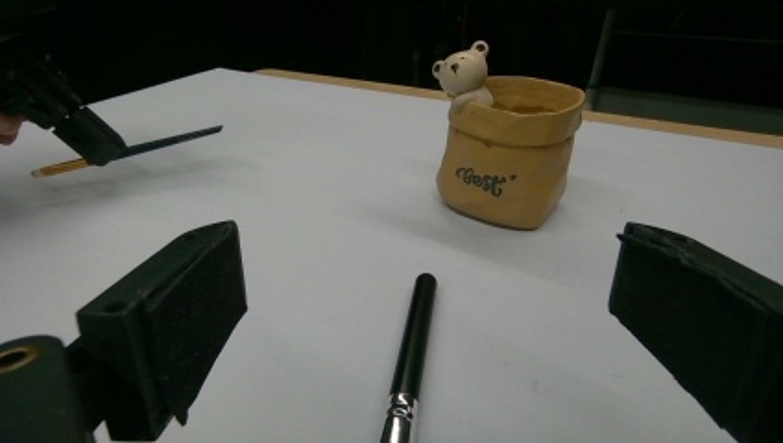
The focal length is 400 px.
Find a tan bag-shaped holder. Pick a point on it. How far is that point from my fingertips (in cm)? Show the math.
Where the fingertips would meet: at (422, 244), depth ≈ 11.2 cm
Tan bag-shaped holder: at (510, 143), depth ≈ 22.1 cm
Ahead = object depth − fingertip depth = 22.1 − 11.2 = 10.9 cm
Right of the fingertips ≈ 5.7 cm
Down from the fingertips ≈ -5.0 cm
Distance = √(ahead² + right² + down²) = √(10.9² + 5.7² + (-5.0)²) = 13.3 cm
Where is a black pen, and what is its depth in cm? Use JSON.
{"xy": [407, 383], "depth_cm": 15.6}
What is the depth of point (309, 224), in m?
0.273
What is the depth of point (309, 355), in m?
0.183
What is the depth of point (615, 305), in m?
0.093
